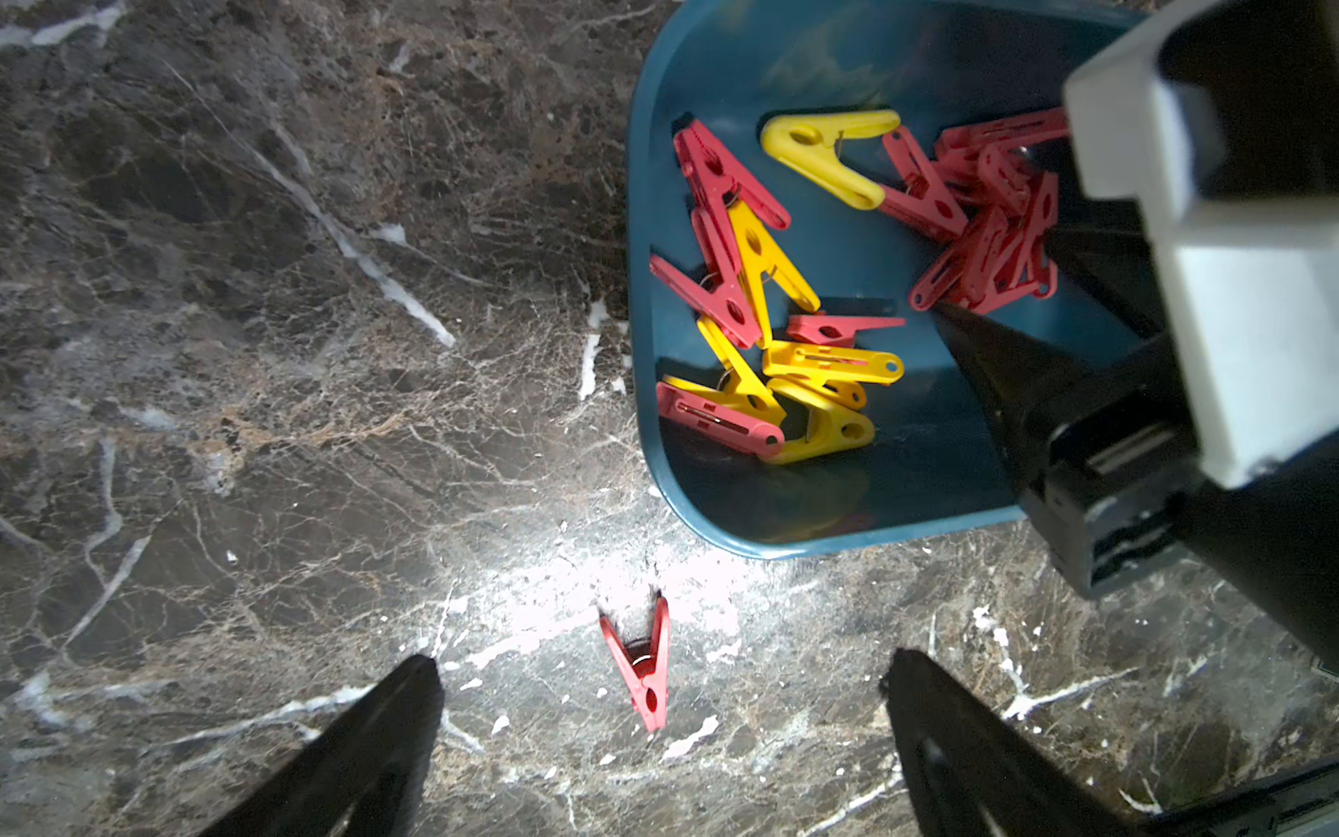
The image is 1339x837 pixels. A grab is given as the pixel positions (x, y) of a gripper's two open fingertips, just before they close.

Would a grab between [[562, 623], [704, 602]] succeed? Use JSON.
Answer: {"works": false, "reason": "slips"}

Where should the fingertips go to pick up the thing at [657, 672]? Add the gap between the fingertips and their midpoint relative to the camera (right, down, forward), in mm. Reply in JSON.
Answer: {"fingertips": [[598, 683], [689, 642]], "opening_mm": 44, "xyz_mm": [-6, 111, 218]}

